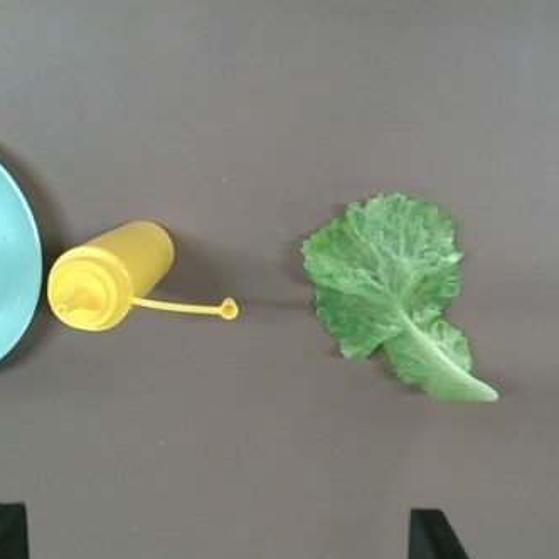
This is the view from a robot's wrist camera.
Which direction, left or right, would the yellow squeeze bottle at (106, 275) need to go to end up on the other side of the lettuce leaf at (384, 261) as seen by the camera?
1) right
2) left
1
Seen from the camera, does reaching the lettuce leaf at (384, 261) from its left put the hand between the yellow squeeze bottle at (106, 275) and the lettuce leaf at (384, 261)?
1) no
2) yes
2
